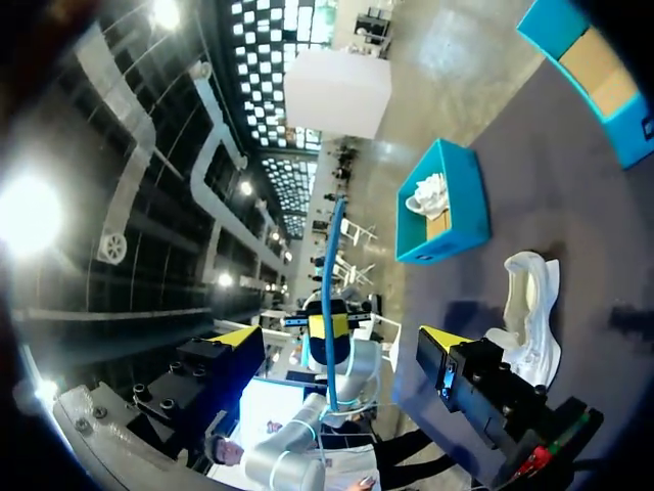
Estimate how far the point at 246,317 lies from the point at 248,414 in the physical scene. 6.42 m
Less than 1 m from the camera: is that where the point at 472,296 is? yep
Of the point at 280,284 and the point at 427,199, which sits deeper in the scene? the point at 280,284
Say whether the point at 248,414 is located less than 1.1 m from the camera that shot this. nope
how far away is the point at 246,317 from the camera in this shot 7.35 m
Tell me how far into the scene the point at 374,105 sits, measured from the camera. 4.75 m
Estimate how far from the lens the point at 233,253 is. 7.24 m
